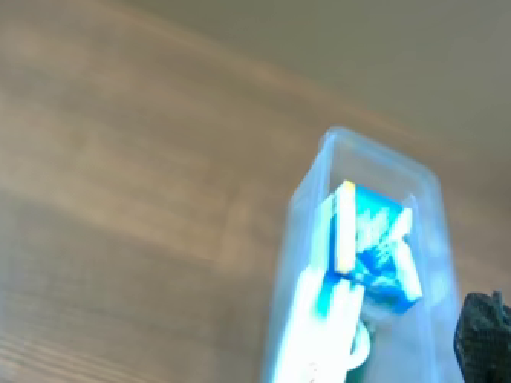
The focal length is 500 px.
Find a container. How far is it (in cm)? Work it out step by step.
Position in the image: (412, 377)
Edges: (277, 271), (453, 271)
Apparent span = 453 - 277 = 176 px
Real span ≈ 16.1 cm
Distance = focal length · real span / apparent span = 500 · 16.1 / 176 = 45.7 cm
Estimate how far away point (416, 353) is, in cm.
43.8
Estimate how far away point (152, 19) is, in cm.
72.0
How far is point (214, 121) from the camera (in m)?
0.61
